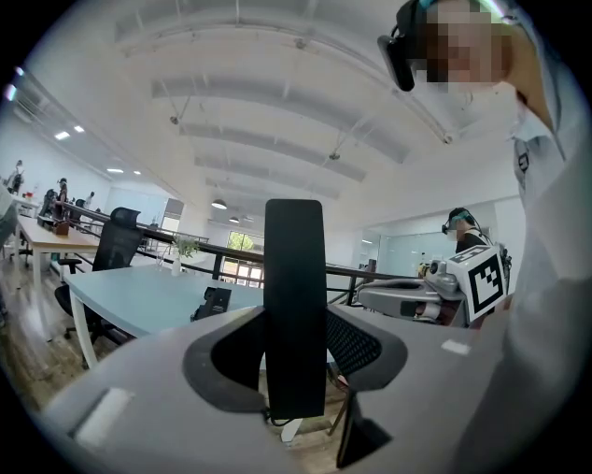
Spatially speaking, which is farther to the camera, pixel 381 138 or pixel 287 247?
pixel 381 138

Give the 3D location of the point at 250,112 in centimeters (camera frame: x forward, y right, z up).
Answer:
(233.1, -95.7, 265.5)

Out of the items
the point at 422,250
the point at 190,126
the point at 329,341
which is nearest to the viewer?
the point at 329,341

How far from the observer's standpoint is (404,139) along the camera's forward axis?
6.904ft

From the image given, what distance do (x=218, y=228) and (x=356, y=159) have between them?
21.599 feet

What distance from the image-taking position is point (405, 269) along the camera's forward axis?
3.793 meters

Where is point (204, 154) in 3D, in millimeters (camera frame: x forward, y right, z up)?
(3788, -3023, 2743)

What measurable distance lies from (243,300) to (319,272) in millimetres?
810

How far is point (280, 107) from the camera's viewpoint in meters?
1.979

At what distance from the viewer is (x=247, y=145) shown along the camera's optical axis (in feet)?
10.440

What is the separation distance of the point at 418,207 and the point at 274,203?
11.846 feet

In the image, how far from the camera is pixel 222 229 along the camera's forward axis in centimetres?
665.8

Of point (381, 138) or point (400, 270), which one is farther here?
point (400, 270)

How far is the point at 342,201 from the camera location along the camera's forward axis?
5.002m

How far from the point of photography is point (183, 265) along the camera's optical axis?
1.029 meters

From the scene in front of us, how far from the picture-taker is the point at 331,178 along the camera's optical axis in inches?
165.39

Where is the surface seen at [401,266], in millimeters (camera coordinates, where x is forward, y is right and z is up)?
(3969, 3460, -988)

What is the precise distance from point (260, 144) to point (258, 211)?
3822mm

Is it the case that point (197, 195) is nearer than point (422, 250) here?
No

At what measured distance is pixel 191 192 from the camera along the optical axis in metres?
4.573

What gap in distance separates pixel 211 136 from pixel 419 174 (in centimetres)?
517.7

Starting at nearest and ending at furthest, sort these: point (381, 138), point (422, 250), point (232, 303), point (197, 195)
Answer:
point (232, 303)
point (381, 138)
point (422, 250)
point (197, 195)

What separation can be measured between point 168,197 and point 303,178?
5.169 metres
